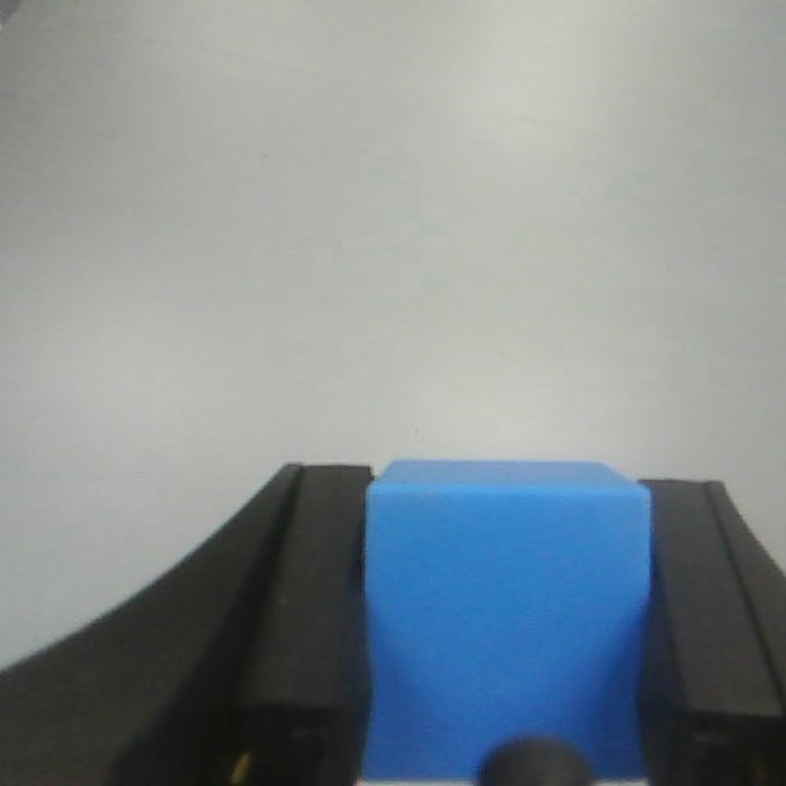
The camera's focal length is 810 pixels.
To grasp the blue block seen at (508, 569), the gripper must open about 3 cm.
Seen from the camera, the blue block seen at (508, 569) lies at a depth of 9 cm.
